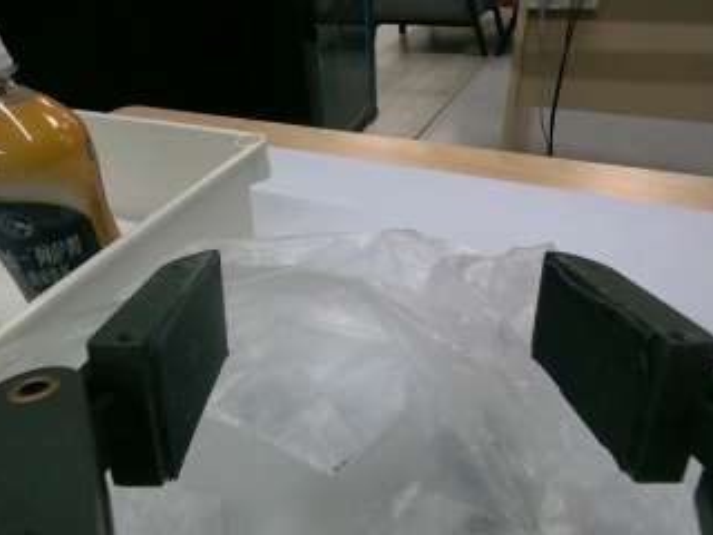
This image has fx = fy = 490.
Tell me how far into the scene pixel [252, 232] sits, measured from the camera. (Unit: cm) 30.9
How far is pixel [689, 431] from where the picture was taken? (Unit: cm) 6.9
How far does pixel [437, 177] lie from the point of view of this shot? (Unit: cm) 40.3
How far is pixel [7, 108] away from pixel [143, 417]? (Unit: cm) 17.1
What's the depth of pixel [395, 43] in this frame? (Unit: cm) 349.8
